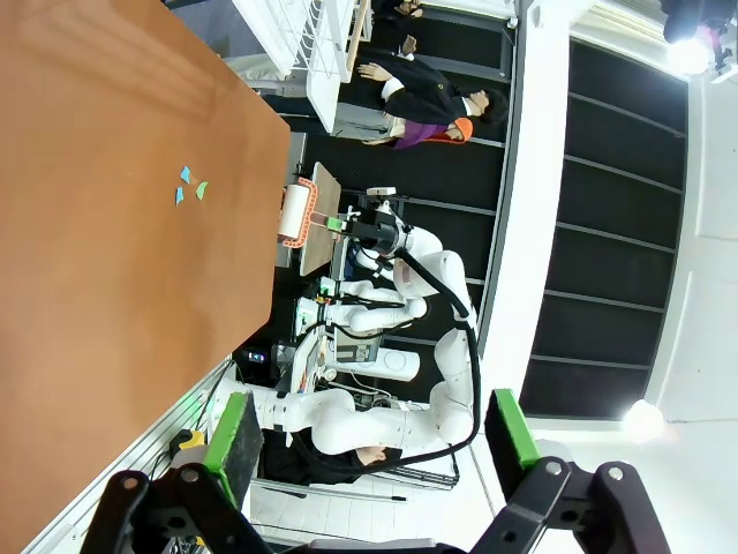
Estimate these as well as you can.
Prompt: depth of the spot at pixel <340, 151>
(Unit: meters)
Response: I'd estimate 3.85 m.

Prompt: depth of the spot at pixel <558, 51>
(Unit: meters)
Response: I'd estimate 3.30 m.

Prompt: depth of the spot at pixel <570, 212>
(Unit: meters)
Response: I'd estimate 3.69 m.

Prompt: depth of the spot at pixel <701, 409>
(Unit: meters)
Response: I'd estimate 2.82 m.

Prompt: depth of the spot at pixel <95, 464>
(Unit: meters)
Response: I'd estimate 0.40 m.

Prompt: depth of the spot at pixel <31, 461>
(Unit: meters)
Response: I'd estimate 0.29 m.

Prompt: the depth at the spot at pixel <593, 526> (meters)?
Response: Depth: 0.10 m.

